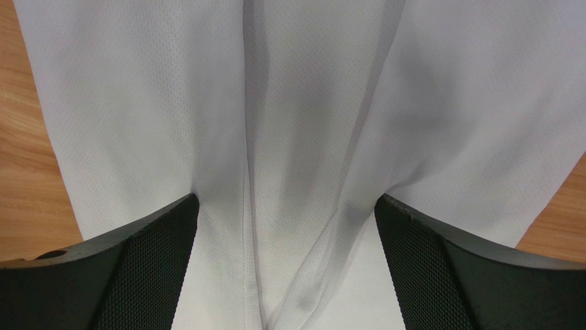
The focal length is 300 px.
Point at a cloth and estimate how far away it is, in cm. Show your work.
Location: (296, 123)
Edge pixels: (59, 164), (575, 164)
Apparent size = 575 - 59 = 516 px
Actual size ≈ 24.0 cm
Distance from the camera = focal length * actual size / apparent size = 300 * 24.0 / 516 = 14.0 cm
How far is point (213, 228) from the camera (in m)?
0.15
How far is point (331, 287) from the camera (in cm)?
16.7
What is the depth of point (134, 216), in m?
0.15
